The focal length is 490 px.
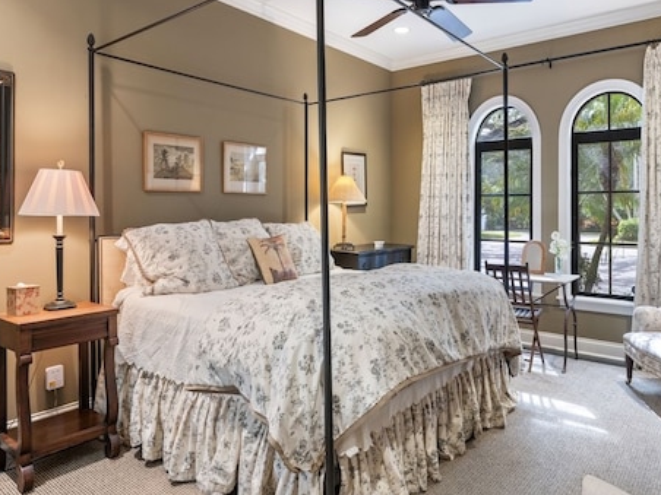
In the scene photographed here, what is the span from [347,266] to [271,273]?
1.27 m

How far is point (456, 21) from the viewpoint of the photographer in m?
3.06

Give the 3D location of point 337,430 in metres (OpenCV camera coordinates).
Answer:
(0.03, 0.73, 2.02)

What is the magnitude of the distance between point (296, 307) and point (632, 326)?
9.97ft

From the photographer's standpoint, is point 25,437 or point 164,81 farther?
point 164,81

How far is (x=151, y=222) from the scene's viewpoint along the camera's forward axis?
140 inches

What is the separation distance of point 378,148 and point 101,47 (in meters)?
3.21

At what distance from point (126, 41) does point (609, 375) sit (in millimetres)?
4381

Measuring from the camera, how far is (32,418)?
3.09m

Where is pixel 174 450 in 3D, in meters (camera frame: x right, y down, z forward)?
(-0.75, 0.99, 2.58)

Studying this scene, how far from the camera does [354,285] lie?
8.72 ft

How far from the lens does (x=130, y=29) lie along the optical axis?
11.1 ft

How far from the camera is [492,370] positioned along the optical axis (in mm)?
3154

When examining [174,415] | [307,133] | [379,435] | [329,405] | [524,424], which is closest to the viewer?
[329,405]

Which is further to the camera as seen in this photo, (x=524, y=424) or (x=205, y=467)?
(x=524, y=424)

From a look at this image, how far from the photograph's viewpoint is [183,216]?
12.3 ft

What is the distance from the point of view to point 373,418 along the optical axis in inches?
83.7

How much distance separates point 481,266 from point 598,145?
172 centimetres

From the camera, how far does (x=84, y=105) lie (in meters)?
3.17

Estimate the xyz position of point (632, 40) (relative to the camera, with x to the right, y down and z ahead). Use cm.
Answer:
(264, -182, 398)

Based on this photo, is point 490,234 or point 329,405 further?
point 490,234

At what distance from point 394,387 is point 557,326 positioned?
314cm

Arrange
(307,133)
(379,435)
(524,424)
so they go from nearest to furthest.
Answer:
(379,435), (524,424), (307,133)
